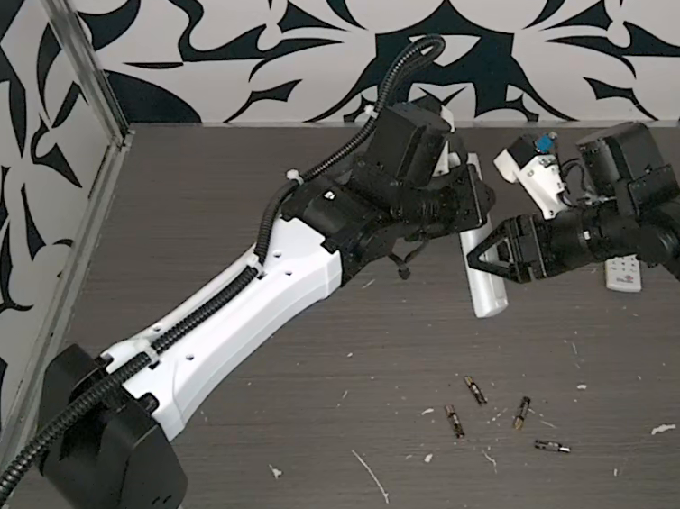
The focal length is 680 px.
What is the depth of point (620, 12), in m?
1.109
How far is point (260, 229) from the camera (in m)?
0.530
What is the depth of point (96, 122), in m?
1.233
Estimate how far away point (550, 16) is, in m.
1.107
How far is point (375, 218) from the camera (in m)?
0.558
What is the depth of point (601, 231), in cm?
64.3
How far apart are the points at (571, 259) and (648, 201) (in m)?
0.105
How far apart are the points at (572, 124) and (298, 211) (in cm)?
82.5
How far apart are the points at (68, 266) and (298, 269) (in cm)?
75.7
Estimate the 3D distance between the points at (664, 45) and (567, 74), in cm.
16.6
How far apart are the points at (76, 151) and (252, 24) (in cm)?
35.7
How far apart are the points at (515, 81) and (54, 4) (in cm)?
75.9
